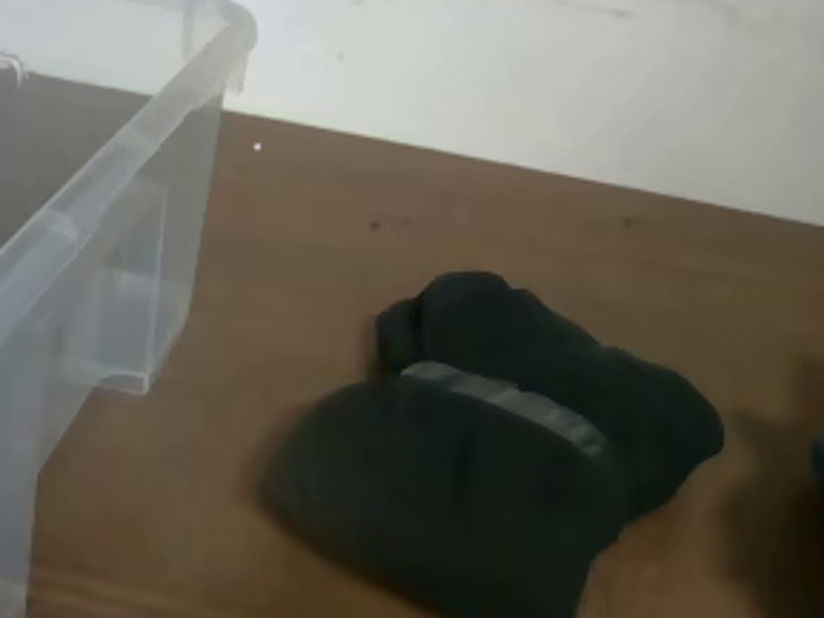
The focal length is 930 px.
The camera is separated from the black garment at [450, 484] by 29.9 cm.
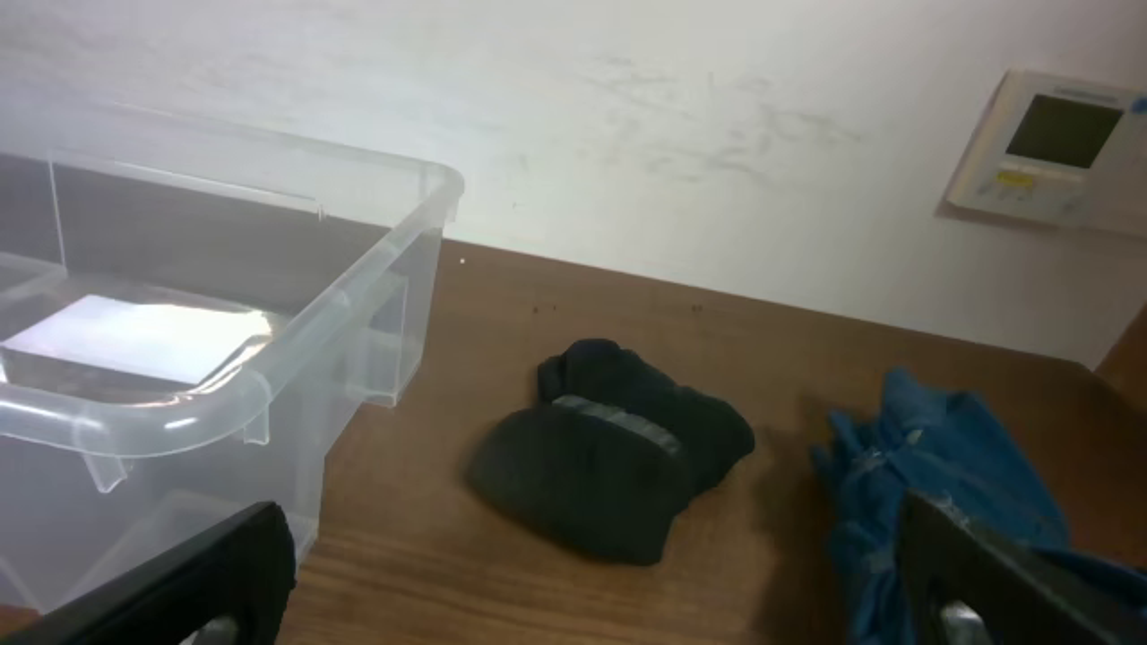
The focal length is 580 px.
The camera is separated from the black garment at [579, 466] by 30.0 cm.
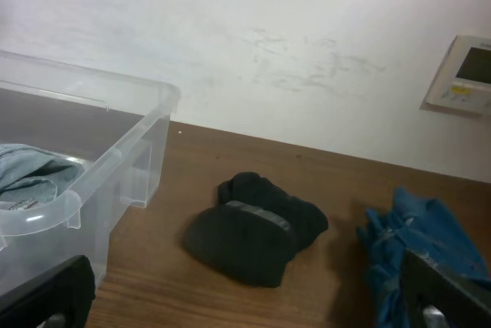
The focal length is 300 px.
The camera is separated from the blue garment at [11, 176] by 33.4 cm.
